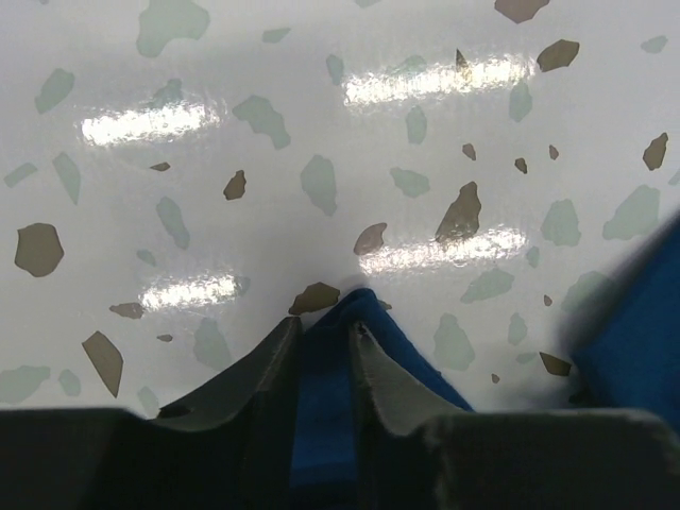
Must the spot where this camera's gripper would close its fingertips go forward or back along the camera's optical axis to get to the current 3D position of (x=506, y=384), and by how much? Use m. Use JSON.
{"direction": "forward", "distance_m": 0.022}

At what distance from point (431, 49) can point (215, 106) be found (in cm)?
6.8

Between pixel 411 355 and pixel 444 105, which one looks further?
pixel 411 355

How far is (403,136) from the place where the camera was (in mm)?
133

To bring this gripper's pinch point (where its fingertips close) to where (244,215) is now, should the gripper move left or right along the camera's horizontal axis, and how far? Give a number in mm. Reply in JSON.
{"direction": "left", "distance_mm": 25}

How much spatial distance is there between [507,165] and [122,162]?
124mm

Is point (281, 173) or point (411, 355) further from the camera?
point (411, 355)

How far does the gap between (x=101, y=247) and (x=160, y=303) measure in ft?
0.09

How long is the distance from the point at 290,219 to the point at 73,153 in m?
0.07

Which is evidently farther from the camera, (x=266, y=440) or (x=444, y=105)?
(x=444, y=105)

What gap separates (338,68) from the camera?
12.4 centimetres

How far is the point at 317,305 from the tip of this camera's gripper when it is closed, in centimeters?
0.8

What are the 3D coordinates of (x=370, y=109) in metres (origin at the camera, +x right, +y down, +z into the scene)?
(0.007, -0.046, 0.129)

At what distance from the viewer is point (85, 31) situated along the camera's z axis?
11.4 cm

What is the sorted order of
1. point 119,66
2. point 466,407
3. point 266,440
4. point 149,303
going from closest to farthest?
point 266,440 < point 119,66 < point 149,303 < point 466,407

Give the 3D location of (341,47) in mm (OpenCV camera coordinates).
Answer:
(-2, -63, 123)

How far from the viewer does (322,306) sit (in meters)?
0.15

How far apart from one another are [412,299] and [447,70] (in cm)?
7.8

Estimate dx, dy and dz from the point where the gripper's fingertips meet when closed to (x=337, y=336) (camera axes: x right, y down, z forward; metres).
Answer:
(0.005, 0.004, 0.003)

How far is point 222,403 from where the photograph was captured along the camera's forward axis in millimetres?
76

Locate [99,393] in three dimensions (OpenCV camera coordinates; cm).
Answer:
(-9.1, 5.0, 15.1)

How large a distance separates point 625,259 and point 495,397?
75 mm

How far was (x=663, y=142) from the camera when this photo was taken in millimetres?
144

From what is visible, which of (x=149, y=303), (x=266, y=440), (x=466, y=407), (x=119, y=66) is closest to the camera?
(x=266, y=440)

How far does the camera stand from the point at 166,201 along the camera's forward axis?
132mm

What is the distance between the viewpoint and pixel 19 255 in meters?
0.13

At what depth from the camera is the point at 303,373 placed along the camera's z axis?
5.94 inches
